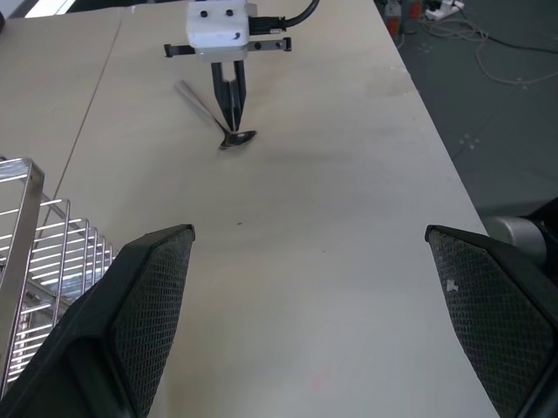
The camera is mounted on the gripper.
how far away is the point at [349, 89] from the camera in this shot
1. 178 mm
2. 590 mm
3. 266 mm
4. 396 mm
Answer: 4. 396 mm
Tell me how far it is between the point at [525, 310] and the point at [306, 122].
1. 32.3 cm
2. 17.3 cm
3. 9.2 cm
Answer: 1. 32.3 cm
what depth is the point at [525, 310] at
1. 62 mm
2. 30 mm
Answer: 1. 62 mm
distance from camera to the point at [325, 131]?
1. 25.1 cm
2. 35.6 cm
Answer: 2. 35.6 cm
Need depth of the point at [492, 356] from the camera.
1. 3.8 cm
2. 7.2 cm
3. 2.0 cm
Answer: 2. 7.2 cm
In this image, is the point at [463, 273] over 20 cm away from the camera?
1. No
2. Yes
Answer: 1. No
